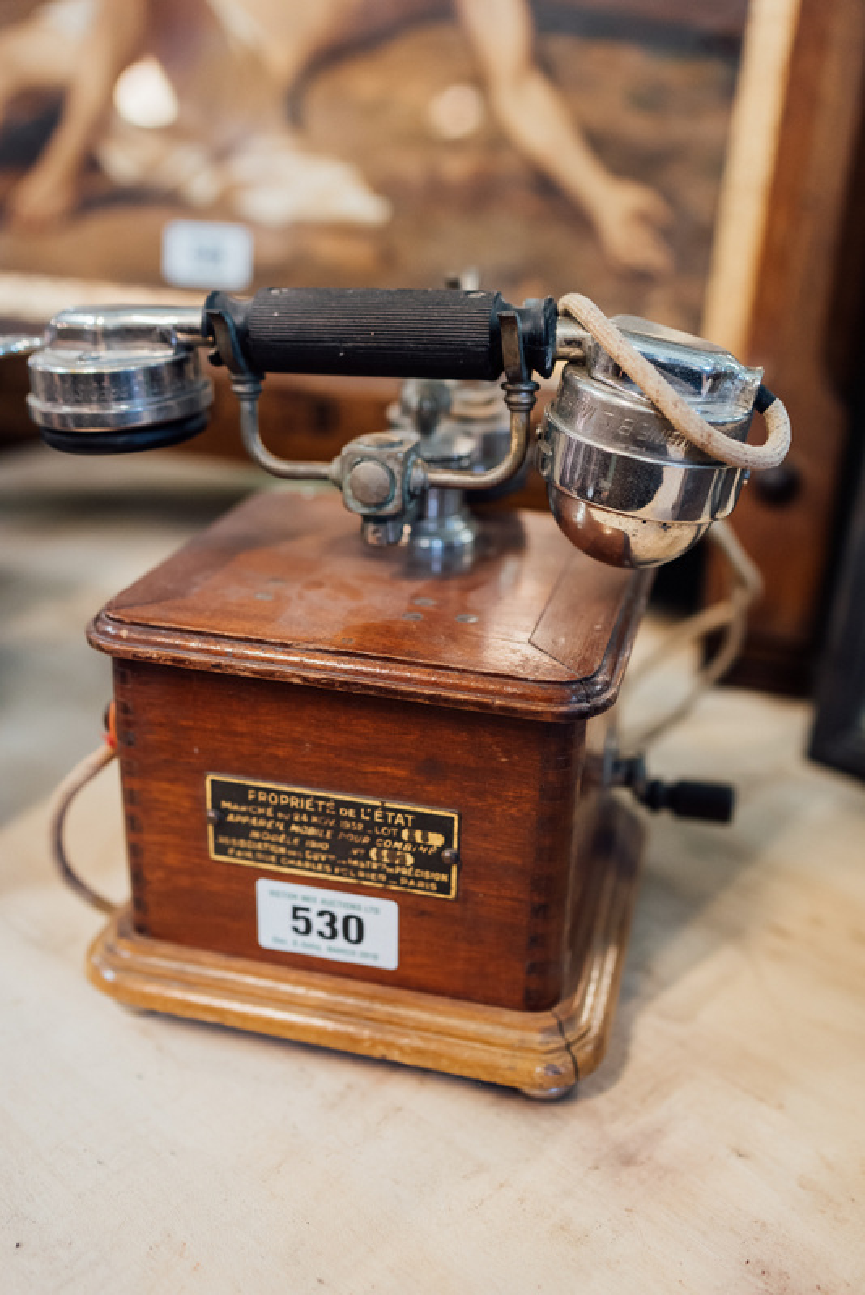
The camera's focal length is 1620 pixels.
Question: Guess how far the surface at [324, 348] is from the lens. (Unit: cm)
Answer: 51.4 cm.

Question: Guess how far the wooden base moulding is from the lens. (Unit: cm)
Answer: 52.5 cm.

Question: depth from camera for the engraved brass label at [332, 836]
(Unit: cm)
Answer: 51.4 cm.

